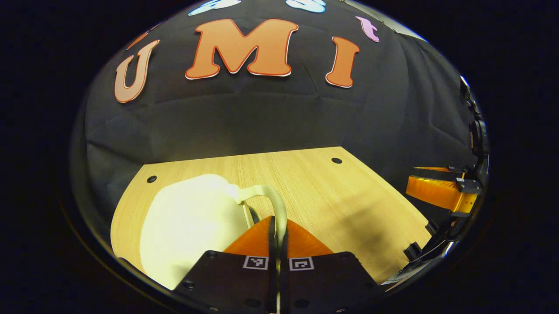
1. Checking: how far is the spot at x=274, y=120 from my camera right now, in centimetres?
Estimated at 56.3 cm.
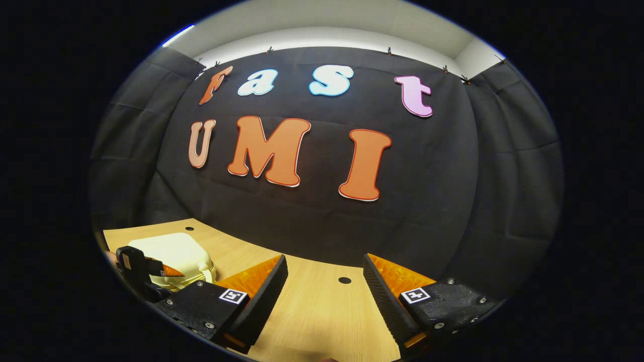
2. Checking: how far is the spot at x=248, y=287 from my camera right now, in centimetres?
Estimated at 7.9 cm.
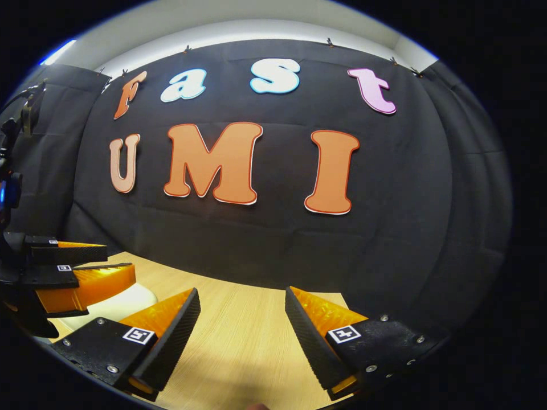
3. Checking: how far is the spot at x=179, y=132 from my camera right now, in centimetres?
Estimated at 57.8 cm.
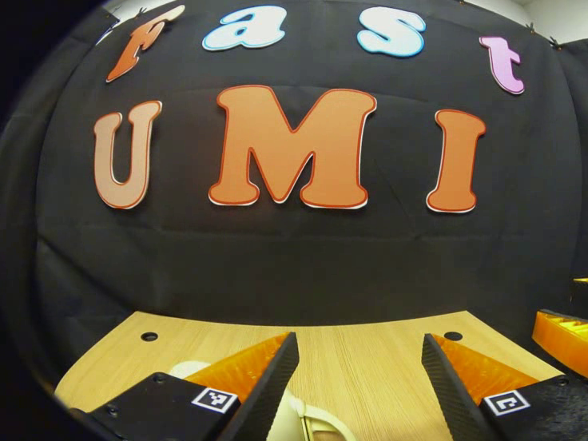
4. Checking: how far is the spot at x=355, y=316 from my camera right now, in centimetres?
Estimated at 68.6 cm.
